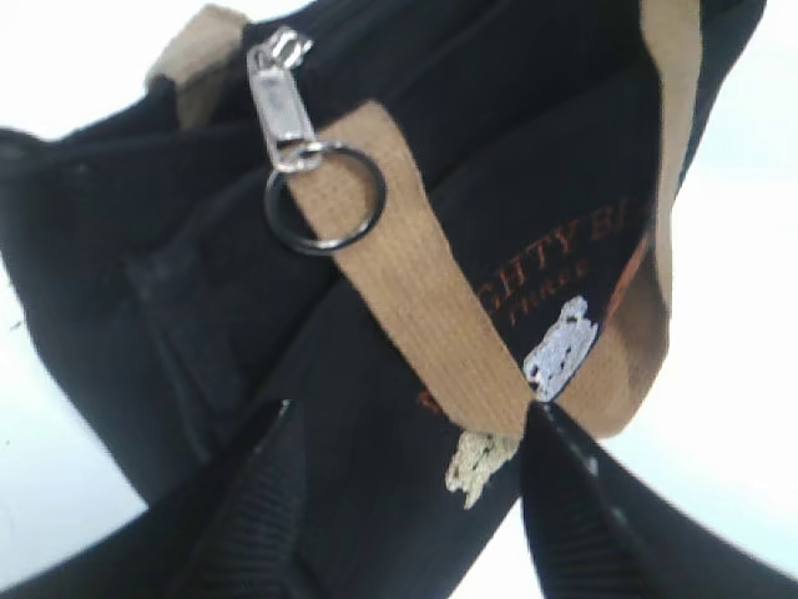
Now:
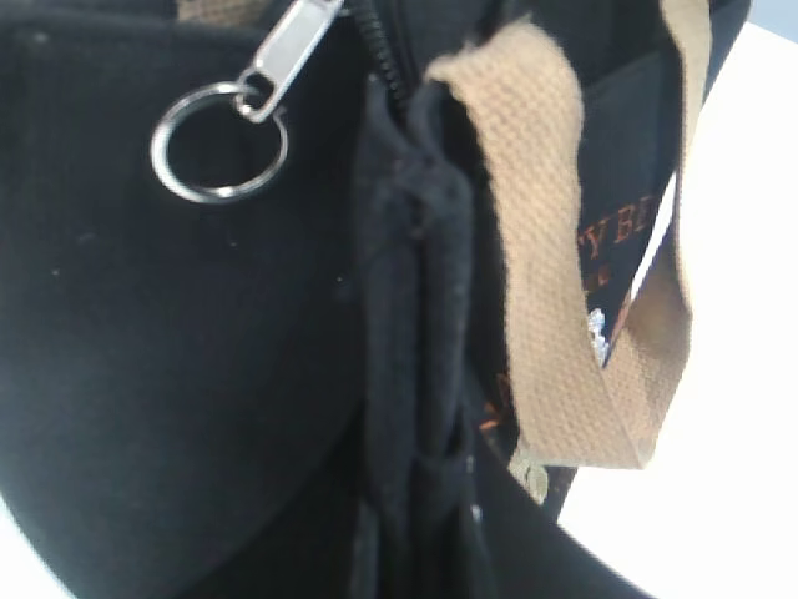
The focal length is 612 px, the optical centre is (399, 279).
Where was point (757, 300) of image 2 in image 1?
[768, 260]
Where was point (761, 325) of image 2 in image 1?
[770, 284]
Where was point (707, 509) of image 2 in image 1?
[703, 460]
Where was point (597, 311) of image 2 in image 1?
[579, 297]
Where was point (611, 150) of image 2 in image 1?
[573, 159]
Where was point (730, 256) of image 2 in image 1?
[743, 217]
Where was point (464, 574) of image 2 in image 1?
on the gripper
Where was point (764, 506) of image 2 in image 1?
[759, 456]
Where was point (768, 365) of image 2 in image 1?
[774, 323]
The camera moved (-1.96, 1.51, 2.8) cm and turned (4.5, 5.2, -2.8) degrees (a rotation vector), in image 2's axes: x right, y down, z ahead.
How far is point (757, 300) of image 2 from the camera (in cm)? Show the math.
In image 1: (768, 260)
Lens distortion: small
Without the rotation = (768, 260) rotated by (-4.5, -5.2, 2.8) degrees = (696, 324)
Parallax in x = 696 - 757 = -61 px
Pixels from centre = 696 - 399 = 297 px
Depth = (focal length × move right - pixels from centre × move ahead) / parallax = (612 × (-1.96) - 297 × 2.8) / (-61) = (-1199.52 - 831.6) / (-61) = -2031.12 / (-61) = 33.3 cm
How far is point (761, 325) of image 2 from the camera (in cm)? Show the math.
In image 1: (770, 284)
Lens distortion: small
Without the rotation = (770, 284) rotated by (-4.5, -5.2, 2.8) degrees = (698, 347)
Parallax in x = 698 - 761 = -63 px
Pixels from centre = 698 - 399 = 299 px
Depth = (focal length × move right - pixels from centre × move ahead) / parallax = (612 × (-1.96) - 299 × 2.8) / (-63) = (-1199.52 - 837.2) / (-63) = -2036.72 / (-63) = 32.3 cm
